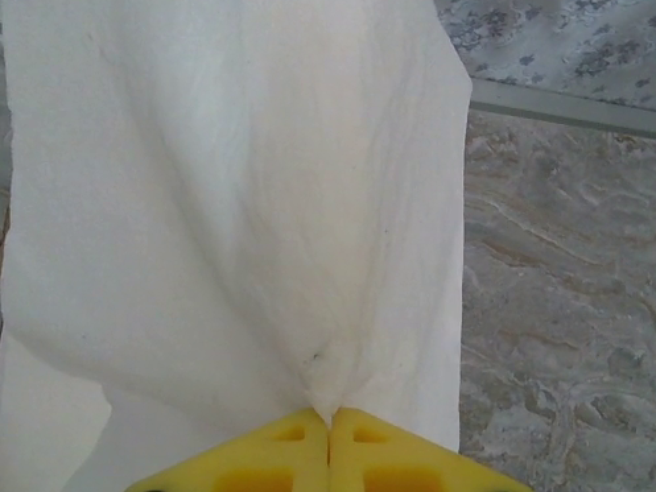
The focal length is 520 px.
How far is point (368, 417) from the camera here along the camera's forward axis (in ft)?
0.28

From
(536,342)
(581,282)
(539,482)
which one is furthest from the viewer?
(581,282)

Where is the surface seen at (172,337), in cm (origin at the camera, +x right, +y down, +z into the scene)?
(-3.1, 1.8, 10.2)

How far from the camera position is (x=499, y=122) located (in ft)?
1.30

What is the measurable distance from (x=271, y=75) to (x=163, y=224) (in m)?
0.04

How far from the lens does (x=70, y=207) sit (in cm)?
10.7

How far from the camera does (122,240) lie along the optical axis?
0.347 feet

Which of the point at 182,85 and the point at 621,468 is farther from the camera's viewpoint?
the point at 621,468

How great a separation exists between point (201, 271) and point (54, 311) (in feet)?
0.12

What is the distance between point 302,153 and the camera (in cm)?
9.0

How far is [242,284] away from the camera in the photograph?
0.09m

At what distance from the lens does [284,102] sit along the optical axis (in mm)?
91

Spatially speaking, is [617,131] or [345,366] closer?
[345,366]

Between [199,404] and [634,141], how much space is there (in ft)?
1.50

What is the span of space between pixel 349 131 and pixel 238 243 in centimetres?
2.8

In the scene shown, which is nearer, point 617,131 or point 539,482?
point 539,482

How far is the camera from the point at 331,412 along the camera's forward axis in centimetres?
8.5

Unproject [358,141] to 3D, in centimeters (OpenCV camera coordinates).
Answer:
(0.6, -1.9, 9.5)

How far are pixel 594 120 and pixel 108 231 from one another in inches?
17.40

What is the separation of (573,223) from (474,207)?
3.41 inches

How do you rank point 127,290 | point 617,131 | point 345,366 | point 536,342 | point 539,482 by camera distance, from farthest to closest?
point 617,131
point 536,342
point 539,482
point 127,290
point 345,366

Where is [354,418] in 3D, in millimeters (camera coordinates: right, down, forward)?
(4, 28, 84)

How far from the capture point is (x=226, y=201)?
9.0 cm
